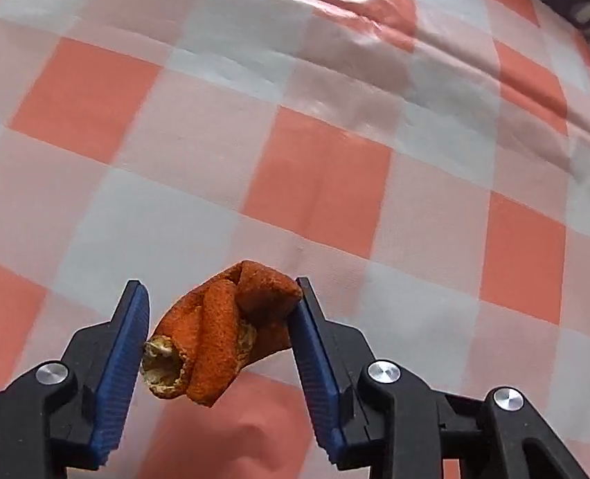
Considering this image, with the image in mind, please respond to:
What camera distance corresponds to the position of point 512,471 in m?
0.06

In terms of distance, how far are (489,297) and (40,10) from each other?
0.27 metres

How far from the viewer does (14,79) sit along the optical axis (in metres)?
0.16

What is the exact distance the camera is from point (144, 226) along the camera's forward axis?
6.13 inches

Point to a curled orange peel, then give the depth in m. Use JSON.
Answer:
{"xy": [227, 340], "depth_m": 0.101}

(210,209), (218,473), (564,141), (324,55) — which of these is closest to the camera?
(218,473)

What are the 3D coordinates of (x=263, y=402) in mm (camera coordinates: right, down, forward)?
(-10, 60, 148)

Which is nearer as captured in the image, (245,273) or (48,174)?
(245,273)

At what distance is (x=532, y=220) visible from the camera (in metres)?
0.20

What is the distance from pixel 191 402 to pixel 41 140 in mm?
124

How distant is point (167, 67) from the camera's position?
17.6 centimetres

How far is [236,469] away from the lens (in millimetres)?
138

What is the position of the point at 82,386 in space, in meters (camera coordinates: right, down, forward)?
(-0.039, 0.030, 0.071)

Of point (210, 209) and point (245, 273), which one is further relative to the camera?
point (210, 209)

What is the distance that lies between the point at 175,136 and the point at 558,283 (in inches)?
7.91

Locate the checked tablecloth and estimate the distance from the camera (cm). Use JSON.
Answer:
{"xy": [158, 91], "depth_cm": 17.2}

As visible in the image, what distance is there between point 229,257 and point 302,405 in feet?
0.20

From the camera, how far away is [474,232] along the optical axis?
0.19m

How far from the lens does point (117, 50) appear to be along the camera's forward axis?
6.83 inches
